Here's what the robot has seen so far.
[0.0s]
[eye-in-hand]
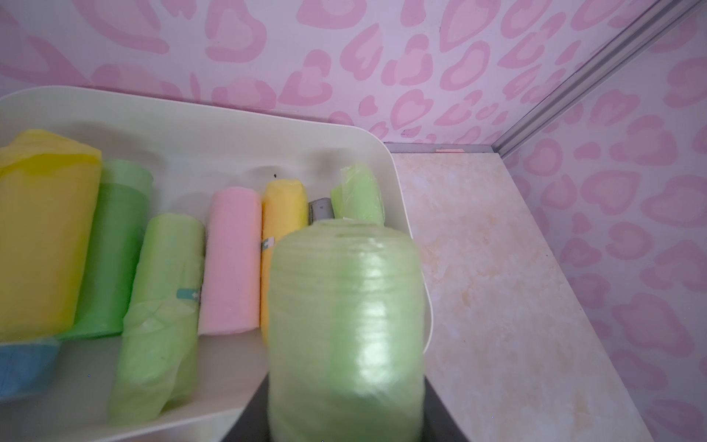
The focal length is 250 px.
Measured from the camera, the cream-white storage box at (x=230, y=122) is 26 cm away.
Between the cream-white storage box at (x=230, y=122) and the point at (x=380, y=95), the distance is 21 cm.
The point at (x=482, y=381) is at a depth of 31 cm.
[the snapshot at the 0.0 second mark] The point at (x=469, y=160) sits 48 cm from the camera.
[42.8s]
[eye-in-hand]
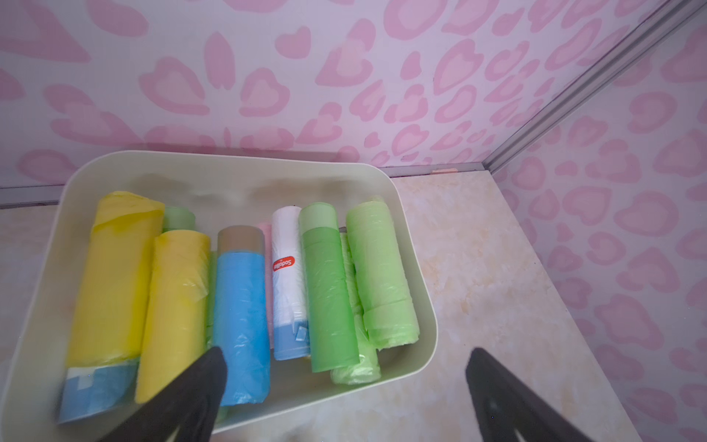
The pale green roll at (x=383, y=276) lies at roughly 24 cm from the camera.
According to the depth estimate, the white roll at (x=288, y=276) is 25 cm from the camera.
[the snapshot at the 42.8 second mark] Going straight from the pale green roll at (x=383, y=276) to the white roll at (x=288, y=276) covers 10 cm.
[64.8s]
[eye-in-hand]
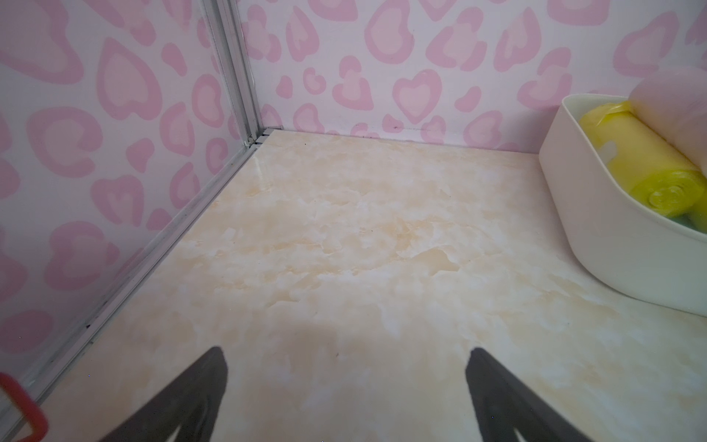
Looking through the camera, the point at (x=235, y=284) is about 22 cm away.
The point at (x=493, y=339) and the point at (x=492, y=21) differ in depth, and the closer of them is the point at (x=493, y=339).
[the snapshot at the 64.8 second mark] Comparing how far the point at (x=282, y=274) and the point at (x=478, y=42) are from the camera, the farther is the point at (x=478, y=42).
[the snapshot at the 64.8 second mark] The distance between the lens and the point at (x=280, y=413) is 16 cm.
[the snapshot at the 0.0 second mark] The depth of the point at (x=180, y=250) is 22 cm.
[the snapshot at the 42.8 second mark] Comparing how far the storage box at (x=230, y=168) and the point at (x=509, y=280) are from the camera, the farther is the point at (x=509, y=280).
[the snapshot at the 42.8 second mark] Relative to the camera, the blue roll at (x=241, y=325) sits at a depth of 22 cm.
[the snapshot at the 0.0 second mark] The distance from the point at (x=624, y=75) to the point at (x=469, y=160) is 25 cm.
